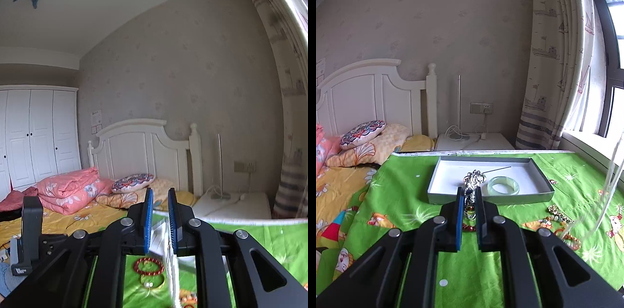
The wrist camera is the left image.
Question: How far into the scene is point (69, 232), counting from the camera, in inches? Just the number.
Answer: 28.3

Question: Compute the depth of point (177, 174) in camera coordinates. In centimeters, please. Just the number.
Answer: 128.6

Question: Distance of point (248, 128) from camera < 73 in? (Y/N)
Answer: Y.

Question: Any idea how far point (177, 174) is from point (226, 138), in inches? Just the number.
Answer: 19.8

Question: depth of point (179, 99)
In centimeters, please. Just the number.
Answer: 123.4

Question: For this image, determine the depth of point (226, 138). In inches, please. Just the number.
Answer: 41.5

